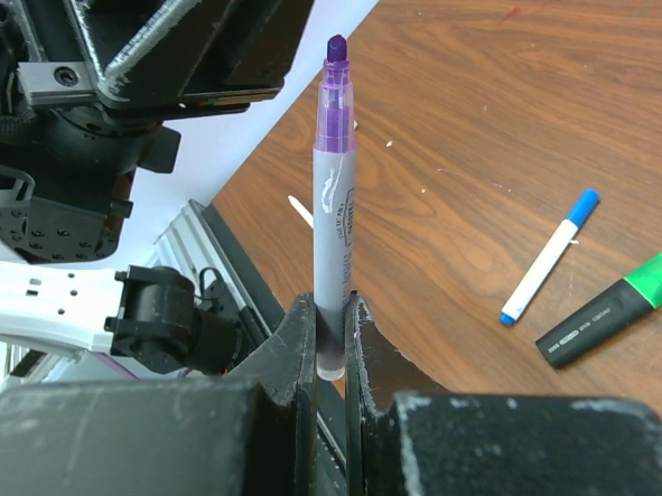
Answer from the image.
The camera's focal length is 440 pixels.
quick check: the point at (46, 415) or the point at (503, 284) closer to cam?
The point at (46, 415)
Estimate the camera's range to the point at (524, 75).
16.9 inches
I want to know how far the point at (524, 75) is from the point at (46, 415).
19.1 inches
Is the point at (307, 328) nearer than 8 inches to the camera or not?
Yes
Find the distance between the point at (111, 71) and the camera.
4.3 inches
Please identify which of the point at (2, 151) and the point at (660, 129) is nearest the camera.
The point at (2, 151)
